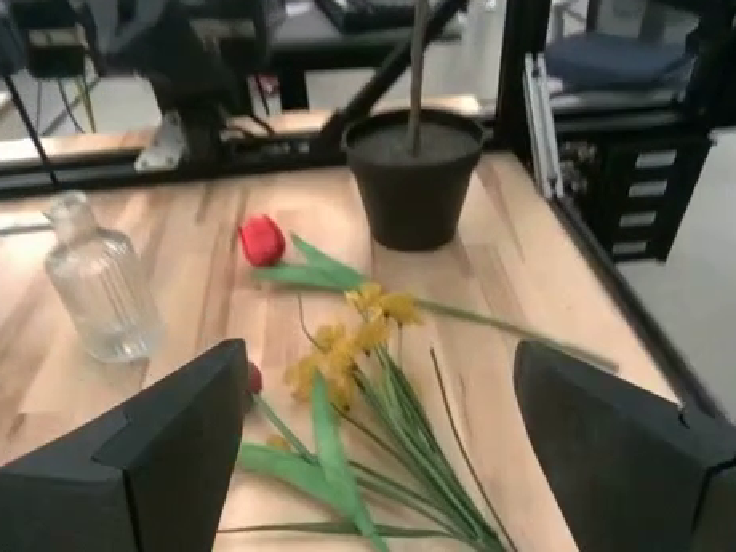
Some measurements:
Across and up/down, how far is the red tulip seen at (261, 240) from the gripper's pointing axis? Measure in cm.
left: 8 cm and down: 8 cm
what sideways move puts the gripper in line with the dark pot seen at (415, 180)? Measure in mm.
right: 53 mm
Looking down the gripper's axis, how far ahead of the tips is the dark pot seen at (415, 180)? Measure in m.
0.32 m
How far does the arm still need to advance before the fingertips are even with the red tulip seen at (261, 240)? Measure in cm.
35 cm
